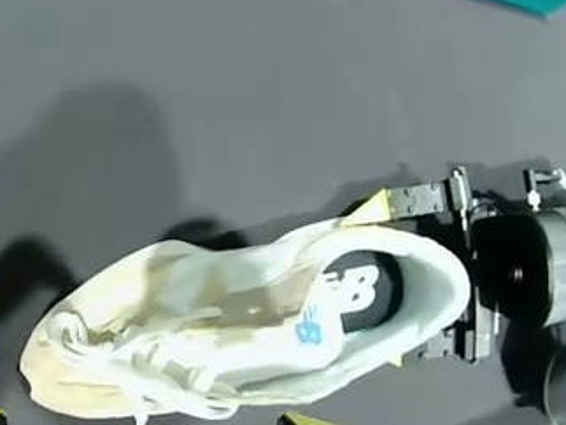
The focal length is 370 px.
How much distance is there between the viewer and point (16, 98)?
0.234 m

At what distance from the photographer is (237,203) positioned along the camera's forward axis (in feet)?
0.904

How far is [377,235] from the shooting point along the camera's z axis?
8.36 inches

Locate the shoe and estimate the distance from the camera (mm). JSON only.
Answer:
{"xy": [225, 329], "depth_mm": 176}

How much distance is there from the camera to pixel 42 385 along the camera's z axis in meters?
0.176

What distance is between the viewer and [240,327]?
0.177 metres

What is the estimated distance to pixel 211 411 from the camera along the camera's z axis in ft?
0.546

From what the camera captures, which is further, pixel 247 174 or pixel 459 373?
pixel 459 373

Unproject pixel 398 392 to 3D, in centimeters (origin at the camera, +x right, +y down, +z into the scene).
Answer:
(12.0, 15.7, 31.0)

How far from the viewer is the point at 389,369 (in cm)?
30.7

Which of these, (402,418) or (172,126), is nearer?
(172,126)

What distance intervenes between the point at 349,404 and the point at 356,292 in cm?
11.9

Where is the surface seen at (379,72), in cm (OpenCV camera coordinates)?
(9.6, -12.8, 31.8)

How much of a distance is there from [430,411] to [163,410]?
0.278 metres

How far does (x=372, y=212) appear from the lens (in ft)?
0.823

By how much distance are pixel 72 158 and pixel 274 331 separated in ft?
0.637

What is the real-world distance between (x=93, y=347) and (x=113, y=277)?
0.160 feet

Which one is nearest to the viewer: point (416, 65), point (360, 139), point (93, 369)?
point (93, 369)
